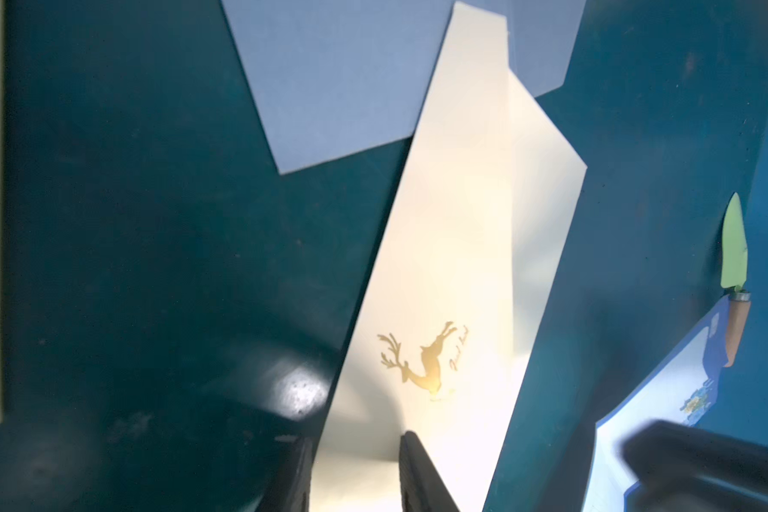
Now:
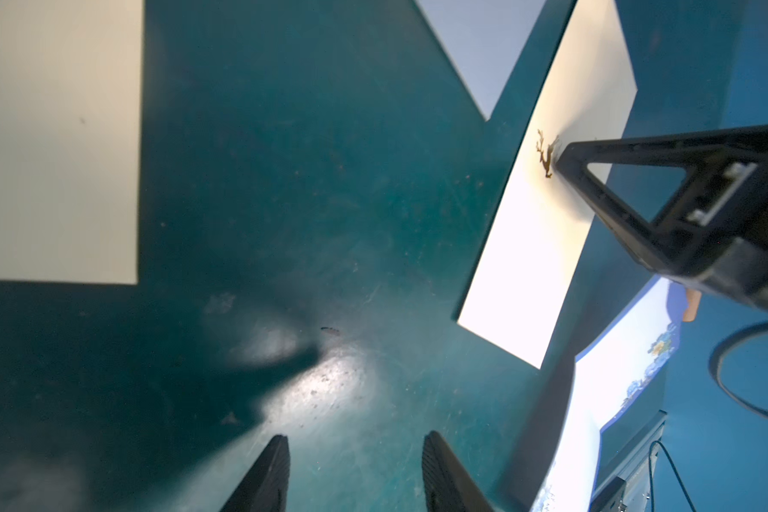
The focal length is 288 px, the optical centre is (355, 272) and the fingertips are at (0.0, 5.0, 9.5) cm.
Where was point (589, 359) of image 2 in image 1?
[612, 424]
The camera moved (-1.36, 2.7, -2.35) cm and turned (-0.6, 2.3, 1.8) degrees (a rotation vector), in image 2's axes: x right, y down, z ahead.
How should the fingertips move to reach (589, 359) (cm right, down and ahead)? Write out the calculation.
In image 1: (612, 424)
Lens distortion: small
Corrected for the turn = (612, 424) rotated by (0.6, -2.3, -1.8) degrees = (595, 407)
Disparity in y = 407 − 359 = 48 px
Pixels from centre = 407 − 272 = 135 px
Depth = (focal length × move down − pixels from centre × move ahead) / disparity = (288 × 2.7 − 135 × (-2.35)) / 48 = (777.6 − (-317.25)) / 48 = 1094.85 / 48 = 22.8 cm
Right of the camera ≈ 18.6 cm
Down from the camera ≈ 6.4 cm
Offset = (right, down, depth) − fingertips = (18.6, 6.4, 22.8) − (0.0, 5.0, 9.5) = (18.6, 1.4, 13.3) cm
Between the fingers? no
